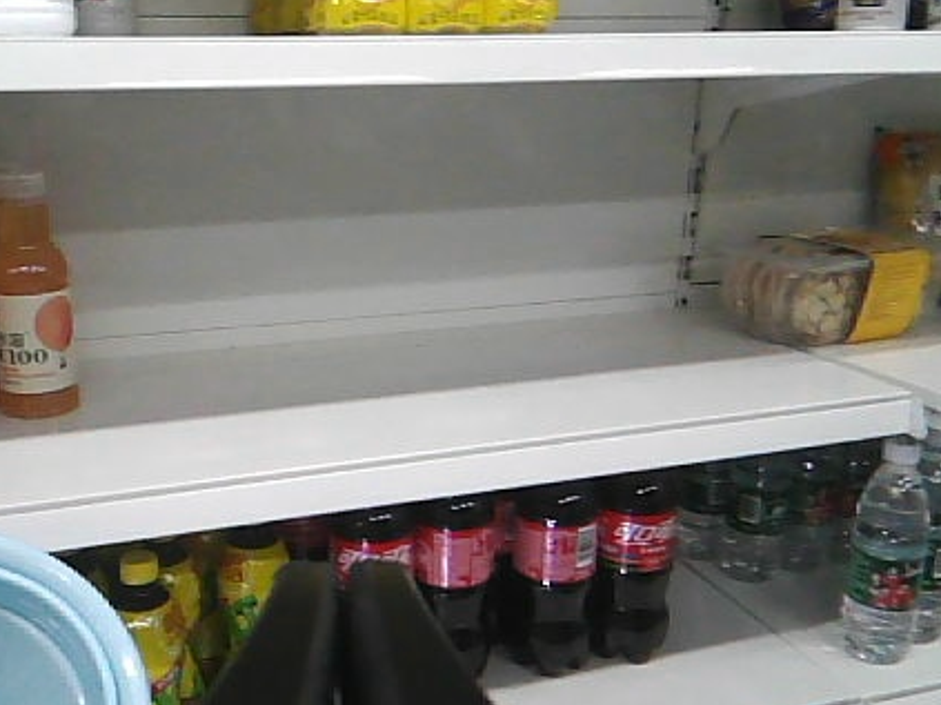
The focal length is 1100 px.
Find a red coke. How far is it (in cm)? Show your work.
Position in the image: (628, 619)
Opposite edges: (600, 562), (671, 569)
Span in the image = √((671 − 600)² + (569 − 562)²) = 71 px
True span ≈ 6.9 cm
Distance from the camera = focal length × true span / span in the image = 1100 × 6.9 / 71 = 106.9 cm
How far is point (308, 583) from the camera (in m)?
0.110
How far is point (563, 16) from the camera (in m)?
1.098
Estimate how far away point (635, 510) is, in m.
1.034
